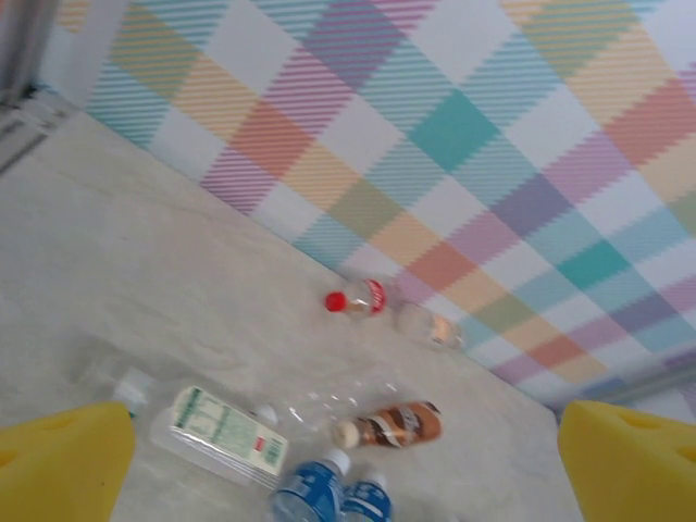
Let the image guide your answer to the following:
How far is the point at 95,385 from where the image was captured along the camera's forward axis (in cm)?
40.0

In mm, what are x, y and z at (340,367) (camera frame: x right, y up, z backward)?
(-1, -153, -626)

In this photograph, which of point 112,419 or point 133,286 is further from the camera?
point 133,286

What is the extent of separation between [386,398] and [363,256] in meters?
0.233

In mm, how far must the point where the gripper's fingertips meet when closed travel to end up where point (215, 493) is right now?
400

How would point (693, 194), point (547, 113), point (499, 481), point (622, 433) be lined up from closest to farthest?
1. point (622, 433)
2. point (547, 113)
3. point (693, 194)
4. point (499, 481)

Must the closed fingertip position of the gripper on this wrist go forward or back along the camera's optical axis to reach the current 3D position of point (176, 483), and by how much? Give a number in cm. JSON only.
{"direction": "forward", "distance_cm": 30.9}

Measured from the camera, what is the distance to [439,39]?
485mm

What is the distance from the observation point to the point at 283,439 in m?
0.424

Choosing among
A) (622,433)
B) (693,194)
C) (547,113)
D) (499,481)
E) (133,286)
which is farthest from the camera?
(499,481)

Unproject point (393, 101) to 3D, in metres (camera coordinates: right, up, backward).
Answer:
(0.065, 0.203, -0.539)

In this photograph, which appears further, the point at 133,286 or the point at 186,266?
the point at 186,266

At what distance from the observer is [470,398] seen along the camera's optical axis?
2.634ft

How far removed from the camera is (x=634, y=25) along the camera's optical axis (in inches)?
18.07

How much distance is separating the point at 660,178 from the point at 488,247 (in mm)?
247

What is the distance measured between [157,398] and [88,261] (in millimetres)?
167

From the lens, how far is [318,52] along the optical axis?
50.5 centimetres

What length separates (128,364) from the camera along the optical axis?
43.1 cm

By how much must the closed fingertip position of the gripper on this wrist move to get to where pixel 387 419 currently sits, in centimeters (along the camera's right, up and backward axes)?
(6.0, -17.3, -47.4)

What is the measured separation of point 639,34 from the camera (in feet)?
1.523

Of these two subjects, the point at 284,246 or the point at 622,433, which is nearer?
the point at 622,433

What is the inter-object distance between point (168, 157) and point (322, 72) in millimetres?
261

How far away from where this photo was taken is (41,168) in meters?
0.480

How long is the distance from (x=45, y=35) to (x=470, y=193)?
1.911 ft

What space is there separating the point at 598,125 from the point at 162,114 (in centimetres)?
57.1

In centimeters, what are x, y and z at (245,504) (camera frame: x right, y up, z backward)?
(-9.9, -24.7, -43.2)

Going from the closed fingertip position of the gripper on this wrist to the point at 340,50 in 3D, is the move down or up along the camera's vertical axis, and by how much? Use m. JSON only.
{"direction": "up", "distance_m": 0.286}
